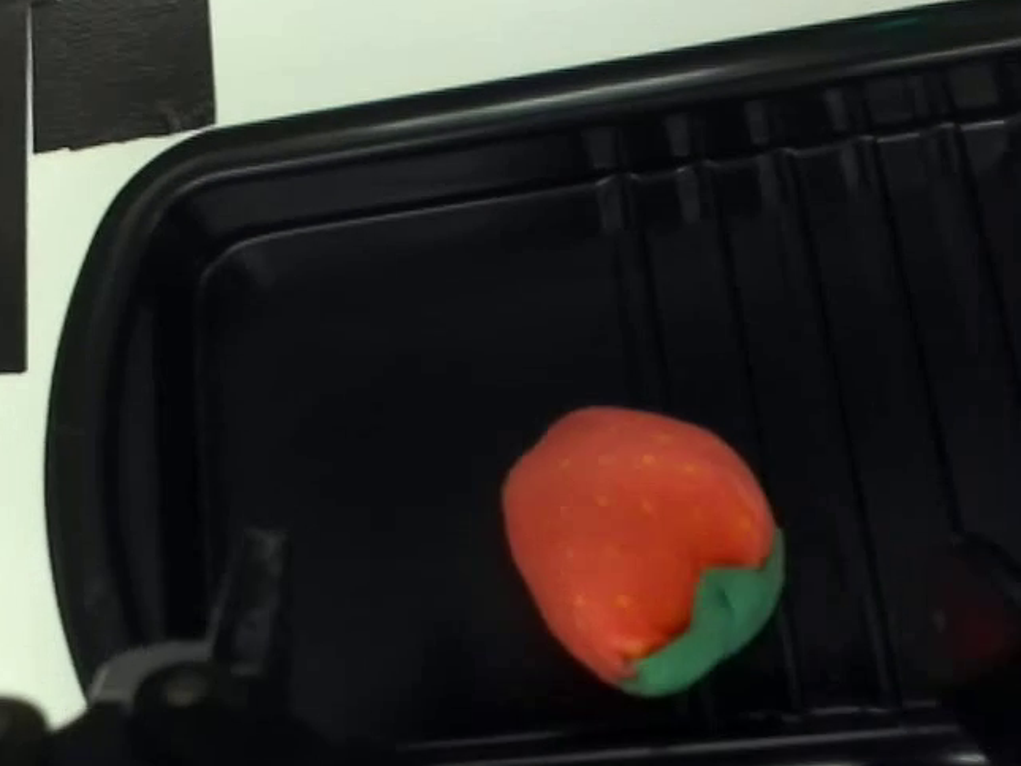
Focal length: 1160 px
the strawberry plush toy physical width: 4.6 centimetres.
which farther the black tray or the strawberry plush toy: The black tray.
